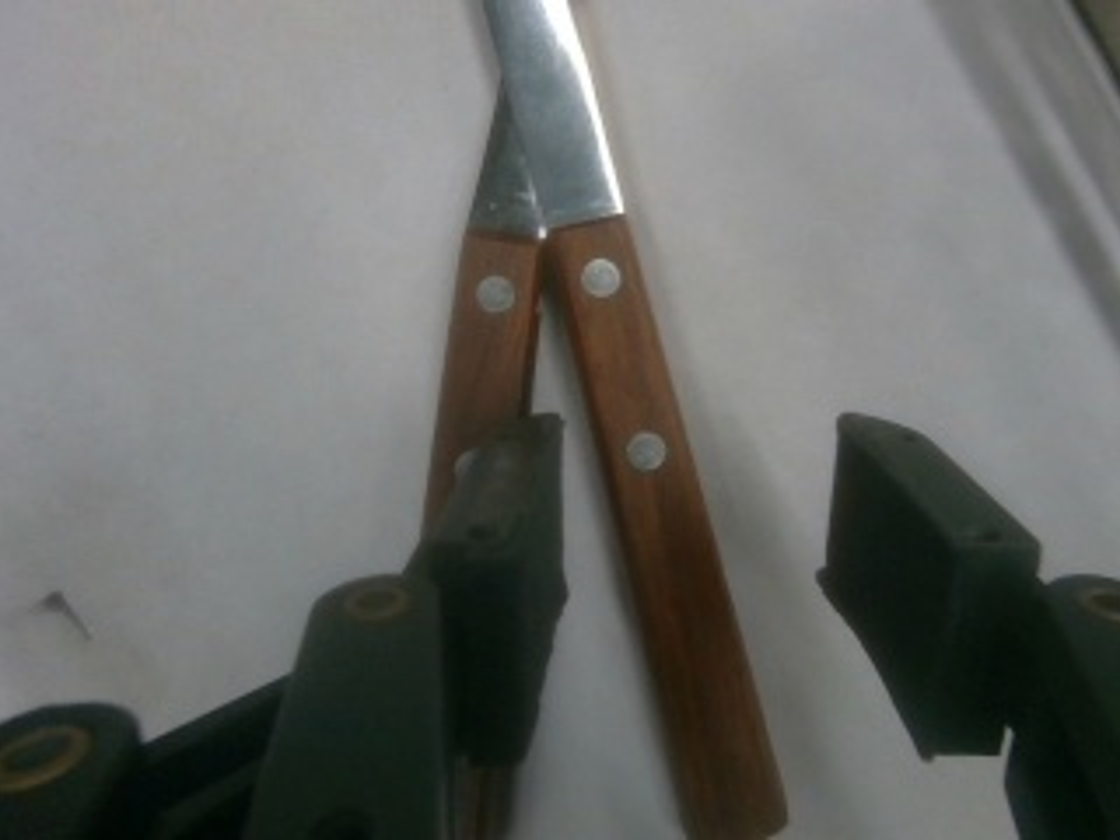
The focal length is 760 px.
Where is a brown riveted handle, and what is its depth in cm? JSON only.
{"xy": [729, 792], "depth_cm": 11.7}
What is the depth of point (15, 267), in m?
0.122
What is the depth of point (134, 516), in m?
0.122
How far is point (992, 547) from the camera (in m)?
0.069
